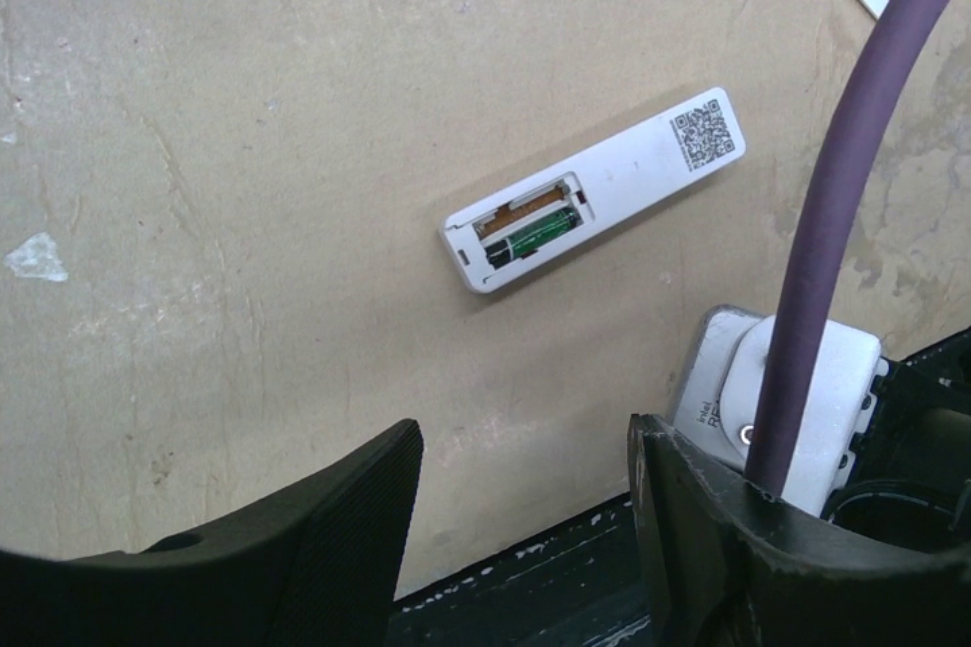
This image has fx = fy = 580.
Operator: left or right of the gripper, the QR code?
Options: left | right
Robot: right
Operator: fingertips to the QR code, forward component along the gripper's pointing direction only?
Options: 10 centimeters | 28 centimeters | 16 centimeters
Robot: 16 centimeters
